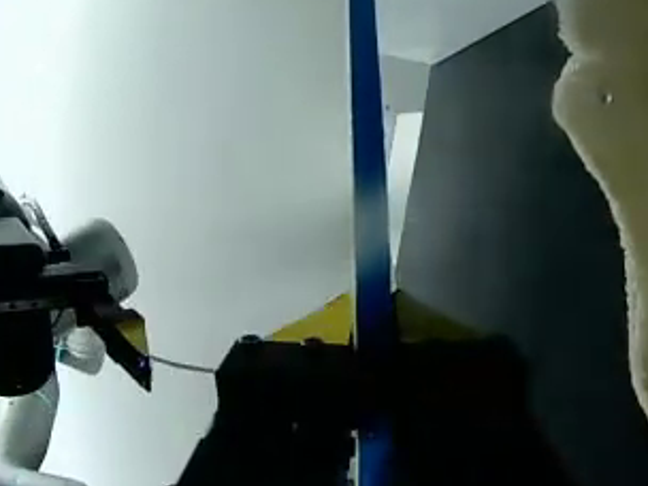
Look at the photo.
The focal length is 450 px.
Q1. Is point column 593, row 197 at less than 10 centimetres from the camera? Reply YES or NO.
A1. NO.

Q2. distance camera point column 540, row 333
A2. The distance between the camera and point column 540, row 333 comes out to 30.1 centimetres.

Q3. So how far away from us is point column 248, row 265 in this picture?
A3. Looking through the camera, point column 248, row 265 is about 159.8 centimetres away.

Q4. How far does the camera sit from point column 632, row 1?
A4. The depth at point column 632, row 1 is 8.1 centimetres.

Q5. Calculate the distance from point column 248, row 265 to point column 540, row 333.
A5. The direct distance between point column 248, row 265 and point column 540, row 333 works out to 136.5 centimetres.

